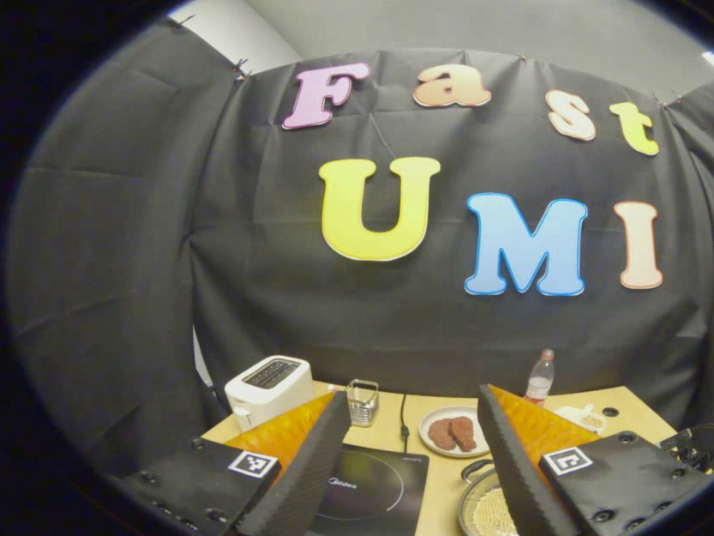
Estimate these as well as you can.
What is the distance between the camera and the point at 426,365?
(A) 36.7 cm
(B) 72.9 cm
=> (B) 72.9 cm
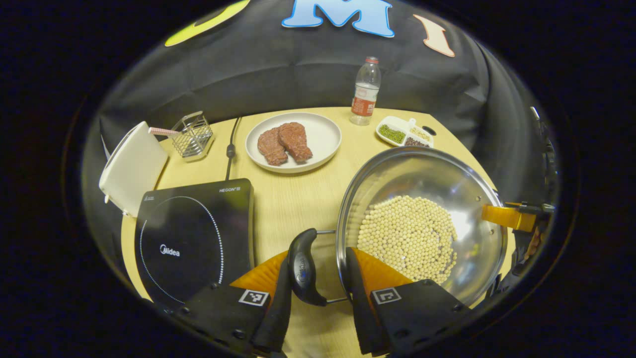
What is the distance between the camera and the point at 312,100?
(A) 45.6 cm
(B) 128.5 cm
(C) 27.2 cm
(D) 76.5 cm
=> (A) 45.6 cm
